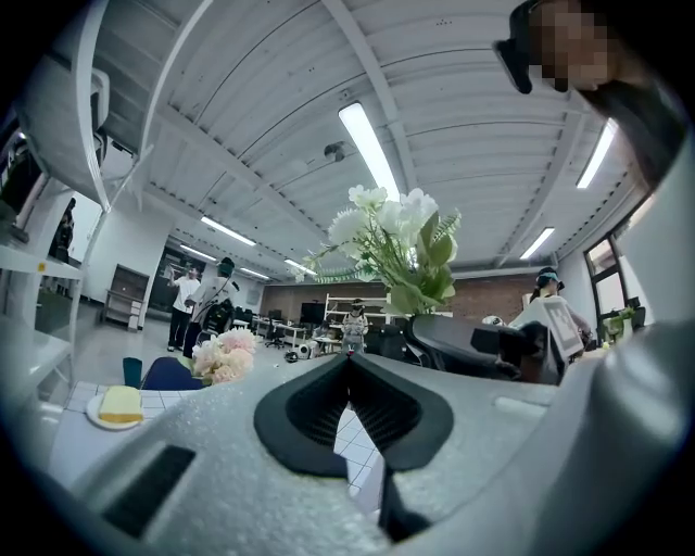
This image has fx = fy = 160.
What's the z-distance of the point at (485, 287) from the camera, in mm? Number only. 3682
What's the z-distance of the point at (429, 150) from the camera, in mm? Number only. 1480
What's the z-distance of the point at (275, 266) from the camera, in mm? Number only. 4878
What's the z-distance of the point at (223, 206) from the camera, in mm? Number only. 2682
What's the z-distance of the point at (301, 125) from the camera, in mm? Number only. 1364
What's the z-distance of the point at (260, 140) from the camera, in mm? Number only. 1513
